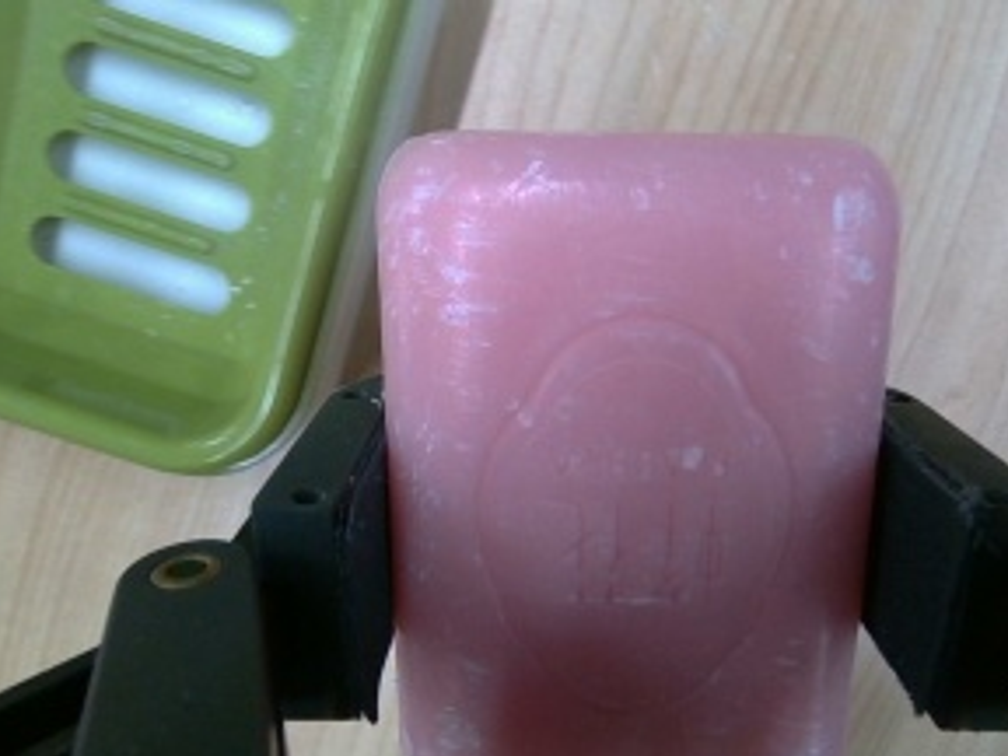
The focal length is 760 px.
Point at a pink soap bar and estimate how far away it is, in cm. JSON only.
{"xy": [635, 281], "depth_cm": 6.2}
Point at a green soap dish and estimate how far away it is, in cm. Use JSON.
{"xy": [89, 166], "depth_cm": 14.6}
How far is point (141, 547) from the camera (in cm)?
17.6
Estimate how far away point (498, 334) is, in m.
0.063
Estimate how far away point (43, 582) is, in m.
0.179
